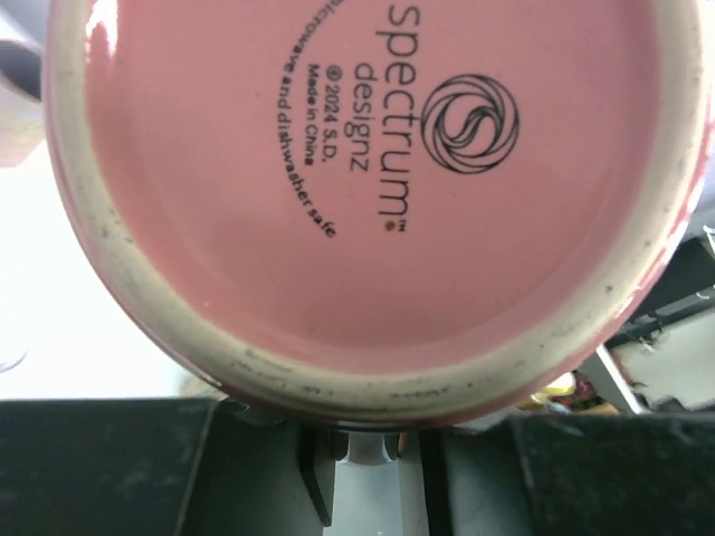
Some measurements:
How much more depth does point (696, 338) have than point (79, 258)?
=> 320.1 cm
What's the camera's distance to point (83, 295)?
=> 50.5 cm
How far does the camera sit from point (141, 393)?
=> 50.3 cm
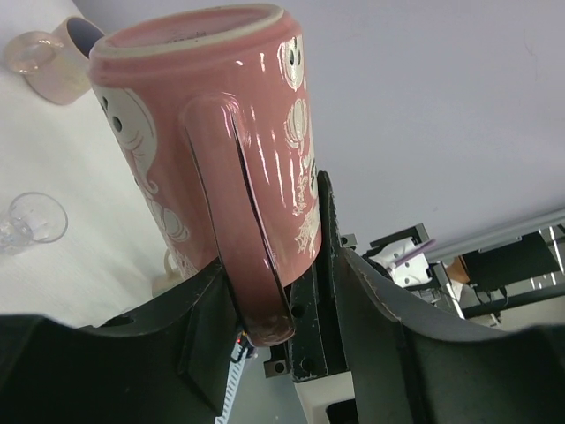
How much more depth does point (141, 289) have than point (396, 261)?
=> 10.6 cm
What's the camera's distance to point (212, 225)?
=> 12.6 cm
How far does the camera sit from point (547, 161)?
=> 76.1 cm
